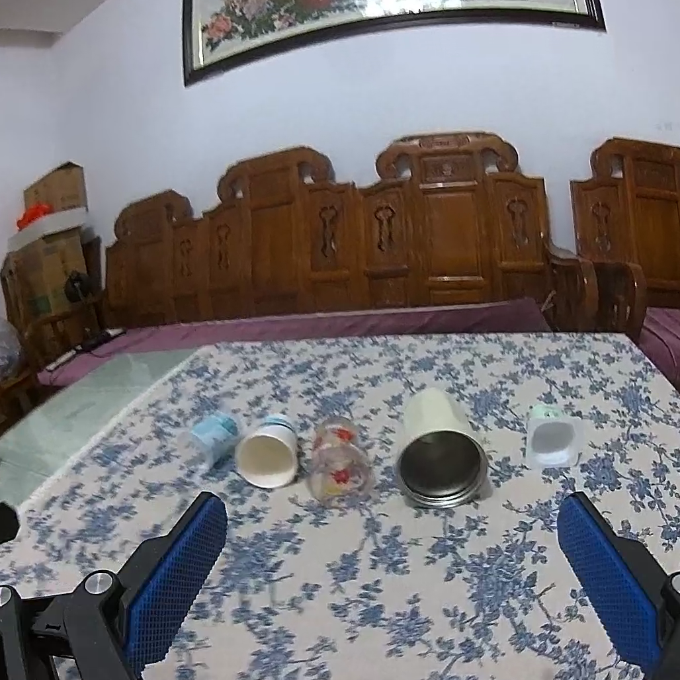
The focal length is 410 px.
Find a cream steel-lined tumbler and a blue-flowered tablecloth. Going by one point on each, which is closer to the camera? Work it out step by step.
Cream steel-lined tumbler: pixel (441, 451), depth ≈ 40.8 cm
Blue-flowered tablecloth: pixel (395, 633), depth ≈ 27.6 cm
Comparison: 27.6 < 40.8
Closer to the camera: blue-flowered tablecloth
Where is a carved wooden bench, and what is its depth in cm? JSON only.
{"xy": [395, 249], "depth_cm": 144.5}
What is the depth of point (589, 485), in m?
0.399
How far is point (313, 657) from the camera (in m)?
0.258
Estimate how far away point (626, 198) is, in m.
1.212
